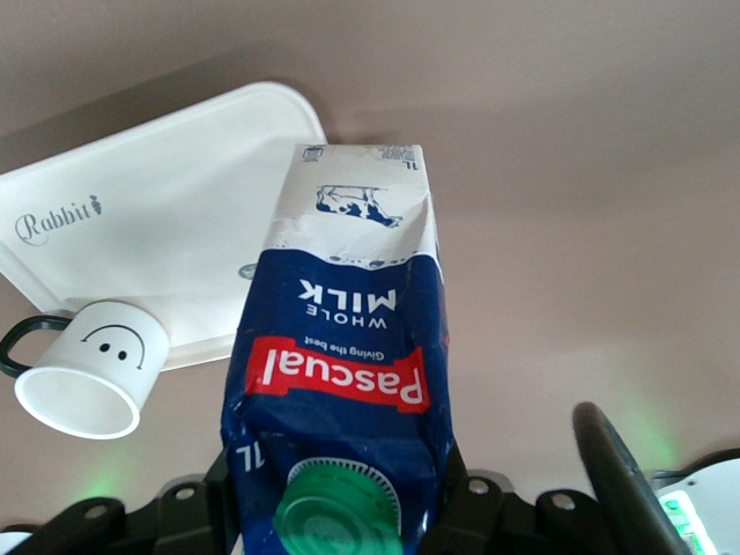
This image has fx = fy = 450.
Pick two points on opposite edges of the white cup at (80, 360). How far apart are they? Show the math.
Physical span: about 12.9 cm
Opposite edges: (11, 331), (149, 390)
Apparent span = sqrt((149 - 11)^2 + (390 - 331)^2) = 150 px
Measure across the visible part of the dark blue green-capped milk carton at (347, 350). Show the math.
Physical span: about 6.6 cm
Opposite edges: (234, 350), (446, 350)
Apparent span = 446 - 234 = 212 px
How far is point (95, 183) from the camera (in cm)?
33.9
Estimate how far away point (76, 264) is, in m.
0.387
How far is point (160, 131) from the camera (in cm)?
31.1
